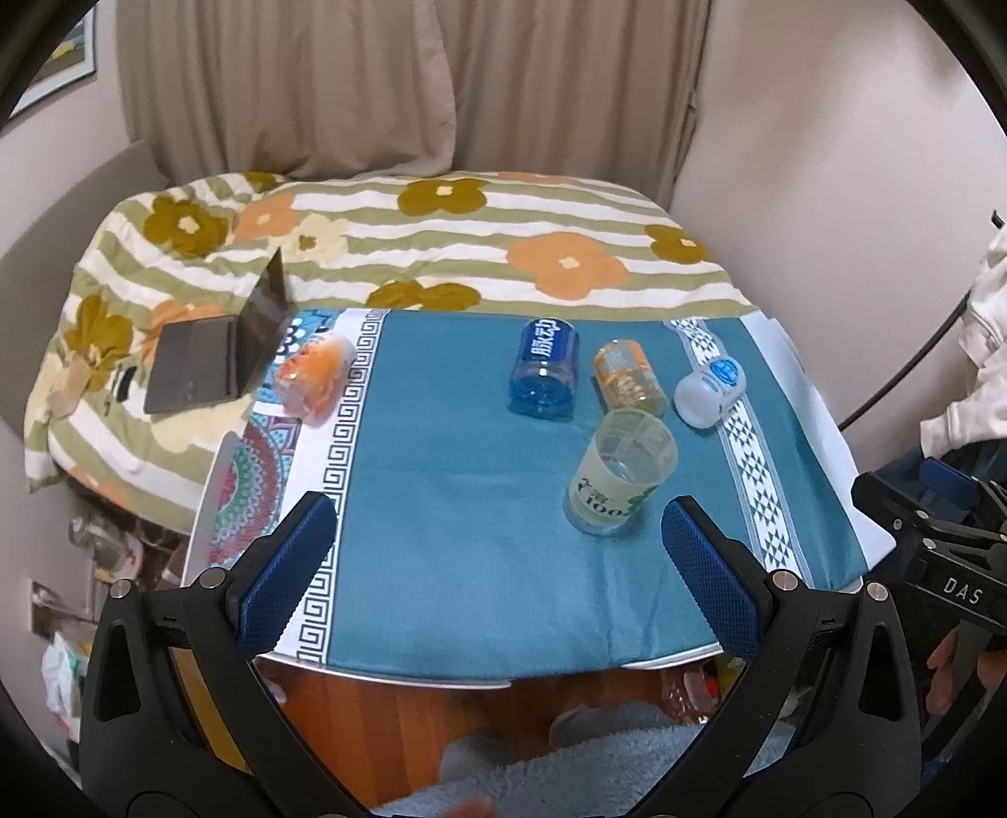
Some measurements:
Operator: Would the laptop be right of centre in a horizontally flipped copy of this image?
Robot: Yes.
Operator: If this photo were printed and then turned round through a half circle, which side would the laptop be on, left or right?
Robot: Right.
